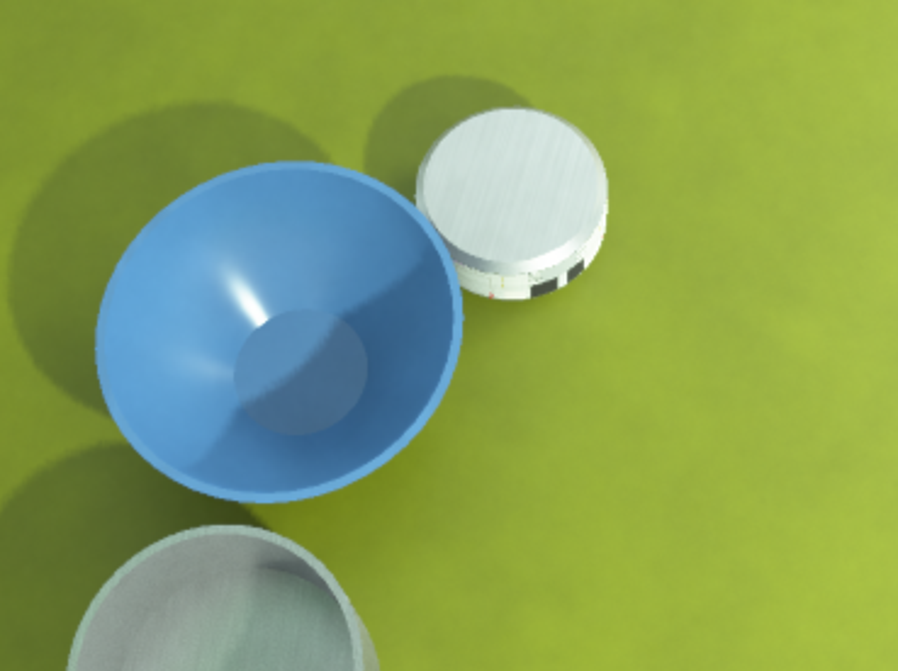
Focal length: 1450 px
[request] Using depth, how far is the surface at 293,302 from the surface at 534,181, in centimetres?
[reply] Approximately 12.2 cm.
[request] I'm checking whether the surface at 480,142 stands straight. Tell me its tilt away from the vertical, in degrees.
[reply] Approximately 90°.
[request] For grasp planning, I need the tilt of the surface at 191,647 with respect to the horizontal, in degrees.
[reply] Approximately 0°.
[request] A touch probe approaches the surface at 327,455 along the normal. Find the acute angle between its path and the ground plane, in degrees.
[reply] Approximately 43°.
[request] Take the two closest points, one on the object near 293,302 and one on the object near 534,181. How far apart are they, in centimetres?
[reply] Approximately 1.3 cm.
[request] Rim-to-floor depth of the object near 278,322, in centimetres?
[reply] Approximately 5.4 cm.
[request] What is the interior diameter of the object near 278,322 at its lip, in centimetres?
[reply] Approximately 14.5 cm.
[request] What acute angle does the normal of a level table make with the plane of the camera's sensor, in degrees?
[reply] Approximately 67°.
